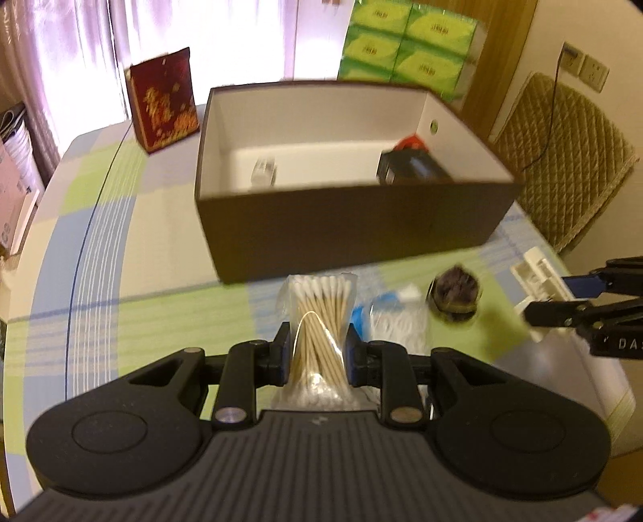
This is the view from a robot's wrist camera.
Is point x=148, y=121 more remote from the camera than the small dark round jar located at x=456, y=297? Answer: yes
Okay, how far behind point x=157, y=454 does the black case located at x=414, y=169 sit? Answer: approximately 334 mm
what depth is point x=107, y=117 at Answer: approximately 1051 mm
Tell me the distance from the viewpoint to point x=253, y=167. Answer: approximately 419 mm
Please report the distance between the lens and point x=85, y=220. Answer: approximately 331 mm
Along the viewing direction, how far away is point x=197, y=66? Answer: approximately 1091 mm
